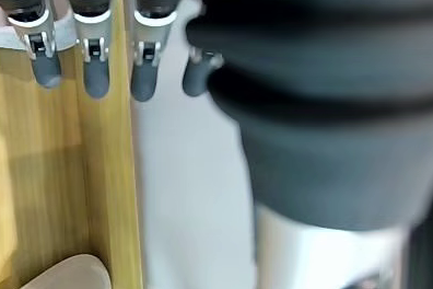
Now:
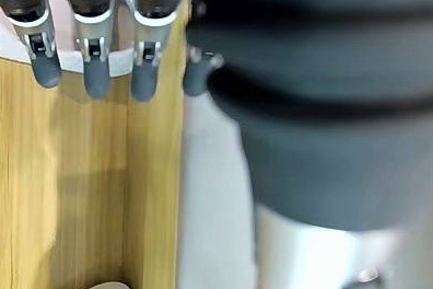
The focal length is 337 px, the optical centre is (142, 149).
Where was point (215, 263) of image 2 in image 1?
[179, 224]
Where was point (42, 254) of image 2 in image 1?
[2, 237]
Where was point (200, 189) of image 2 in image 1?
[157, 156]
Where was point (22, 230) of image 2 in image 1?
out of view
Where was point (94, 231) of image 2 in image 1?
[56, 209]
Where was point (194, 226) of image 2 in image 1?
[155, 192]
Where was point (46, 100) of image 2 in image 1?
out of view
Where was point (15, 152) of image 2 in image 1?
out of view
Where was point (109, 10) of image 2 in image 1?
on the gripper
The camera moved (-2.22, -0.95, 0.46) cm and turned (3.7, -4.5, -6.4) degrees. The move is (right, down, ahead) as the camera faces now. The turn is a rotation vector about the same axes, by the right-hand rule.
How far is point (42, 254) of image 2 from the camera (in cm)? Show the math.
Match in image 1: (2, 237)
Lens distortion: small
With the camera's turn undone = (2, 237) rotated by (-3.7, 4.5, 6.4) degrees = (20, 243)
Shift in x = 20 − 42 = -22 px
Pixels from centre = 20 − 142 = -122 px
Depth = (focal length × move right − pixels from centre × move ahead) ÷ shift = (337 × (-2.22) − (-122) × 0.46) ÷ (-22) = (-748.14 − (-56.12)) ÷ (-22) = -692.02 ÷ (-22) = 31.5 cm
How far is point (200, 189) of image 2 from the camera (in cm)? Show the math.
Match in image 1: (157, 156)
Lens distortion: small
With the camera's turn undone = (157, 156) rotated by (-3.7, 4.5, 6.4) degrees = (182, 181)
Shift in x = 182 − 200 = -18 px
Pixels from centre = 182 − 142 = 40 px
Depth = (focal length × move right − pixels from centre × move ahead) ÷ shift = (337 × (-2.22) − 40 × 0.46) ÷ (-18) = (-748.14 − 18.4) ÷ (-18) = -766.54 ÷ (-18) = 42.6 cm
